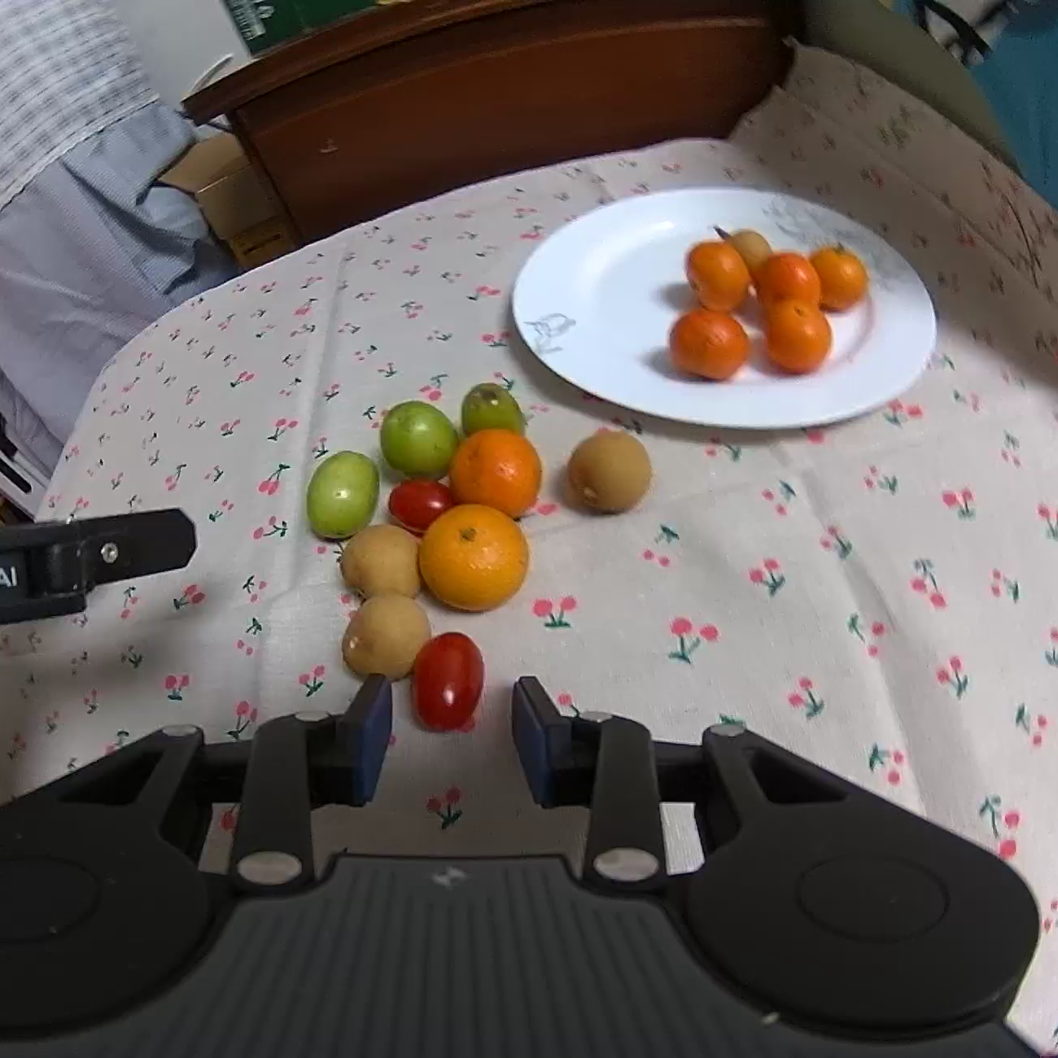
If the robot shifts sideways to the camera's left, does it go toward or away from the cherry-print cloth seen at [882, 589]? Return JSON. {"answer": "away from"}
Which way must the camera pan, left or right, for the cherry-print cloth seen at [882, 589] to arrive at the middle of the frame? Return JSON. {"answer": "right"}
